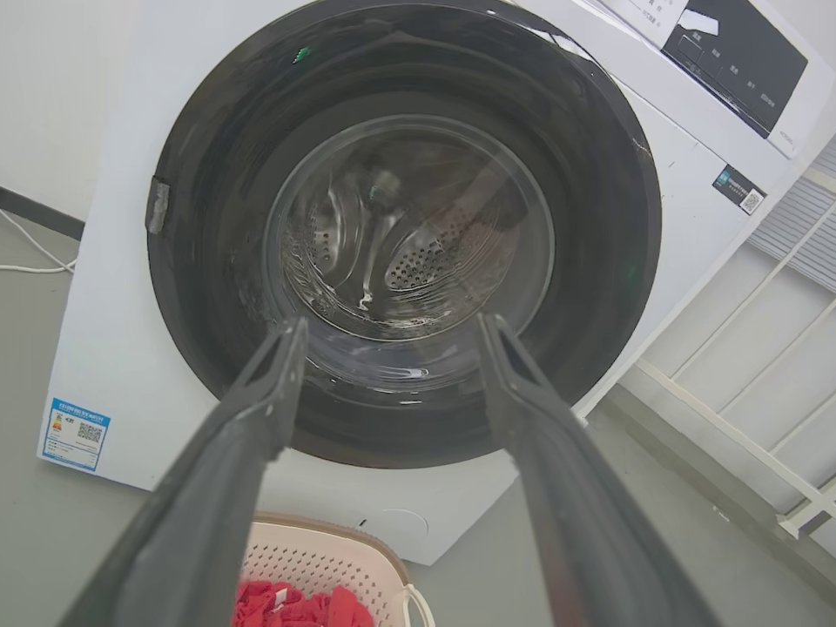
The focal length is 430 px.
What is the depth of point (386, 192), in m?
0.451
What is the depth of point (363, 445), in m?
0.510
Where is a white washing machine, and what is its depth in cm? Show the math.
Location: (392, 166)
Edge pixels: (103, 152), (680, 307)
Span in pixels = √((680 - 103)² + (307 - 152)²) = 597 px
Actual span ≈ 61.8 cm
Distance from the camera = focal length · actual span / span in pixels = 430 · 61.8 / 597 = 44.5 cm
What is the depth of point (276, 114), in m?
0.359
